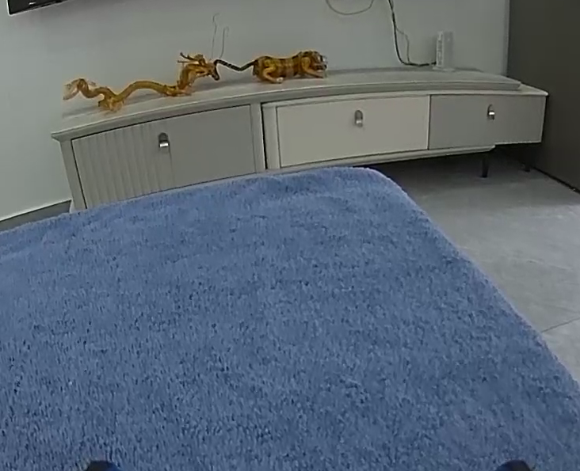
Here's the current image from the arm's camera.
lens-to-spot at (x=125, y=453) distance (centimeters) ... 22.7
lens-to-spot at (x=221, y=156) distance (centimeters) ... 150.9
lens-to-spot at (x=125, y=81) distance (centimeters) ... 156.0
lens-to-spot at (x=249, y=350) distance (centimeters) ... 29.3
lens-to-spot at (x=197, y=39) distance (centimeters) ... 158.6
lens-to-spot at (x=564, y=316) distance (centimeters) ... 104.1
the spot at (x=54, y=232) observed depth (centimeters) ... 47.8
